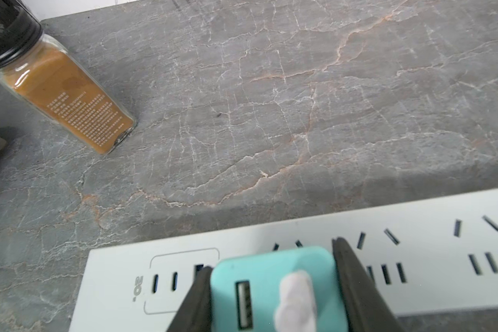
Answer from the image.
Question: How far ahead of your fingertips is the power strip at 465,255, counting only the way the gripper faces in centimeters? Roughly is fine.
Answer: 2

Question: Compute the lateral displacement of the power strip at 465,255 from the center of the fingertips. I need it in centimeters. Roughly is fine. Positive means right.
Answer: 9

